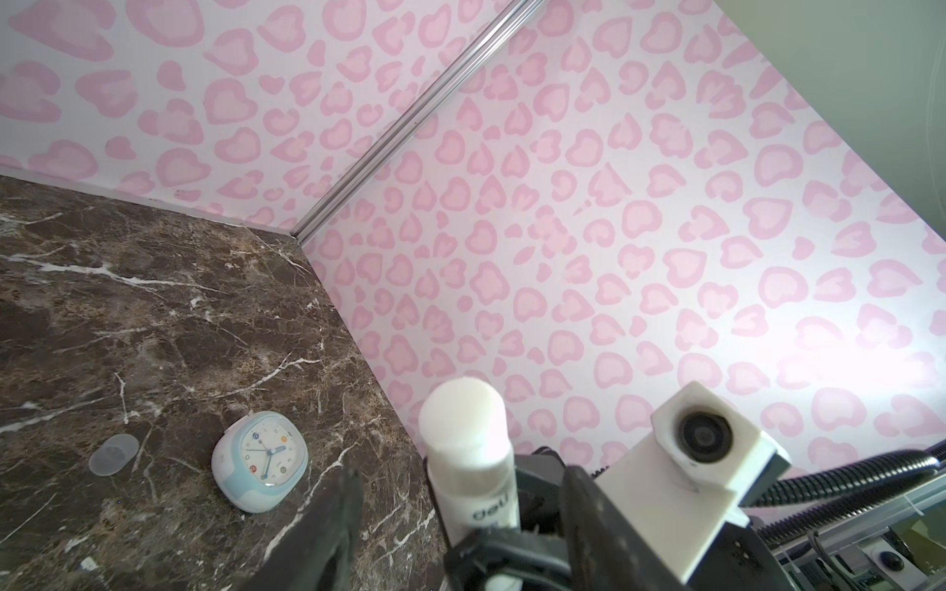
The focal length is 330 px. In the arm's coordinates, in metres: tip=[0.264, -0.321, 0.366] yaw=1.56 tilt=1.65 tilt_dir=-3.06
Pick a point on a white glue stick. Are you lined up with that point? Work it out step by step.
White glue stick: pixel (461, 421)
Where the gripper would land if lowered straight down: (457, 486)
Offset right in the picture ≈ -0.016 m
Offset up in the picture ≈ 0.000 m
Picture right, in the arm's axes = (cos(yaw), sin(yaw)) = (cos(1.56), sin(1.56)) = (0.011, 1.000)
Picture up, in the arm's axes = (-sin(yaw), cos(yaw)) = (-1.000, 0.011)
Move = offset right · picture right + offset up · picture up = -0.016 · (0.011, 1.000) + 0.000 · (-1.000, 0.011) = (0.000, -0.016) m
Target = tip + move = (0.264, -0.321) + (0.000, -0.016) = (0.264, -0.337) m
Distance to move = √(0.000² + (-0.016)²) = 0.016 m
Lined up (within 0.02 m)? 0.016 < 0.02, so yes
